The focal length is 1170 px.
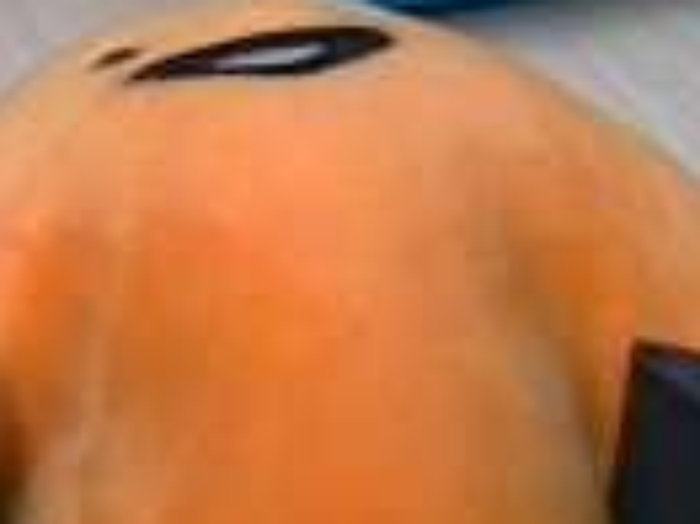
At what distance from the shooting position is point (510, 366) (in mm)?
92

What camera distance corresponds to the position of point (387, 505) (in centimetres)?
8.3

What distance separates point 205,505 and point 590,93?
0.727 ft

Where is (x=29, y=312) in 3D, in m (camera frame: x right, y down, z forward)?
(-0.027, 0.004, 0.095)

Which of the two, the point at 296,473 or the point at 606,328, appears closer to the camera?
the point at 296,473

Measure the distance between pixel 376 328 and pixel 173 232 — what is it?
0.061 feet

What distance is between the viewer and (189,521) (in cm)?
8.2

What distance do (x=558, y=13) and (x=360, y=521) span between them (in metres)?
0.250

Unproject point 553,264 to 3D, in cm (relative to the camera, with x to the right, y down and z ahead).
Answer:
(1.7, 0.0, 10.3)

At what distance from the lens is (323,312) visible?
0.287ft

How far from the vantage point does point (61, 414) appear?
3.60 inches

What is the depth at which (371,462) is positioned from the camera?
0.084m

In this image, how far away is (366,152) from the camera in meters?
0.098

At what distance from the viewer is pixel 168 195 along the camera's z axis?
0.095 meters

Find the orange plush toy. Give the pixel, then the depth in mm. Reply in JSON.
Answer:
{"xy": [312, 473], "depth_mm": 83}

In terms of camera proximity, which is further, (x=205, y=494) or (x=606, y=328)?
(x=606, y=328)

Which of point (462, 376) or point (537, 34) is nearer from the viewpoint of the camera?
point (462, 376)
